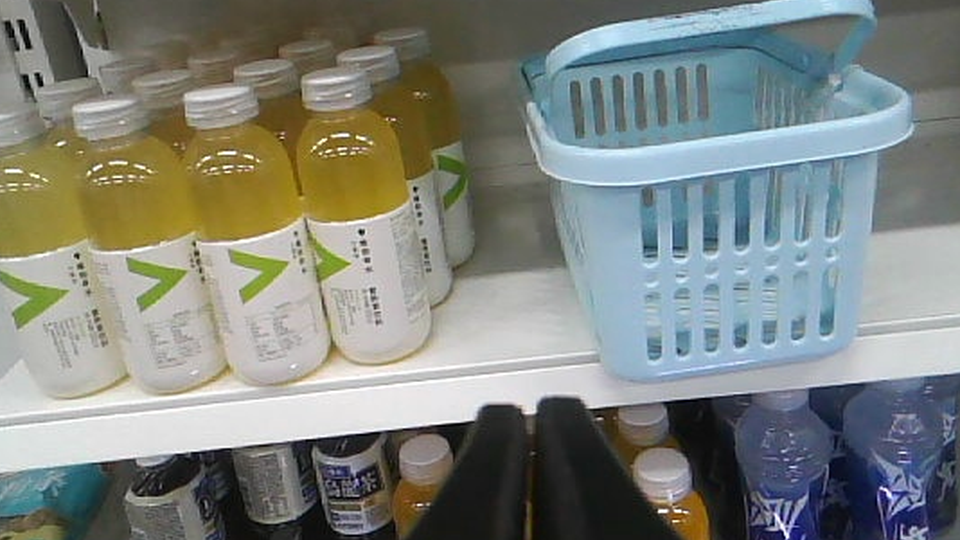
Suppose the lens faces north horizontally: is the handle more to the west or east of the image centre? east
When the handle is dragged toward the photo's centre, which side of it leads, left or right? left
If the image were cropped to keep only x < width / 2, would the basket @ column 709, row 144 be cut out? yes
